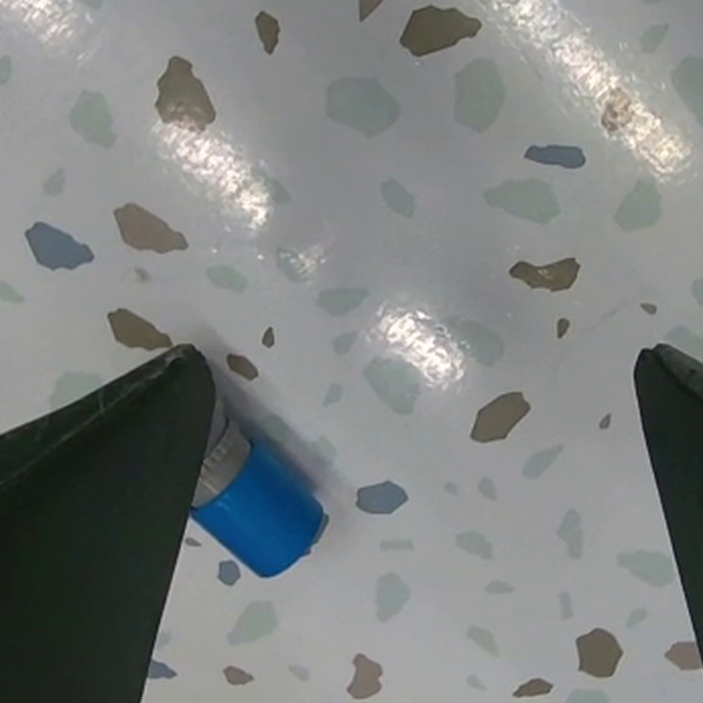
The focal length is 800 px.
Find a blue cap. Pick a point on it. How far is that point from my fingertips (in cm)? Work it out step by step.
Where the fingertips would meet: at (421, 362), depth ≈ 14.9 cm
Blue cap: at (265, 517), depth ≈ 22.4 cm
Forward = object depth − fingertip depth = 22.4 − 14.9 = 7.5 cm
Right of the fingertips ≈ -4.4 cm
Down from the fingertips ≈ 5.2 cm
Total distance = √(forward² + right² + down²) = √(7.5² + (-4.4)² + 5.2²) = 10.1 cm
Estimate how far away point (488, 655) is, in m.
0.272
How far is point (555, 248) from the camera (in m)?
0.226
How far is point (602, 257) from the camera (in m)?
0.228
